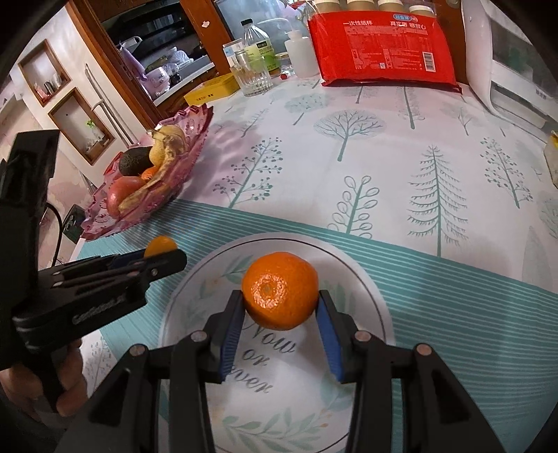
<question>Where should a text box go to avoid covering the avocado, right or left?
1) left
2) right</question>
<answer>2</answer>
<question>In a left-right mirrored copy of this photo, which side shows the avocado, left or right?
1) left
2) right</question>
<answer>2</answer>
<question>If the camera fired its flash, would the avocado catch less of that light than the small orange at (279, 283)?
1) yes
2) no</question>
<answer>1</answer>
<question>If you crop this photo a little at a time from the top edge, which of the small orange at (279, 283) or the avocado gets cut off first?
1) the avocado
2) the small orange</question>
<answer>1</answer>
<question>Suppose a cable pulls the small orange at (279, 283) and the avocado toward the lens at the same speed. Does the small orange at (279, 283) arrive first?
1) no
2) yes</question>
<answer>2</answer>
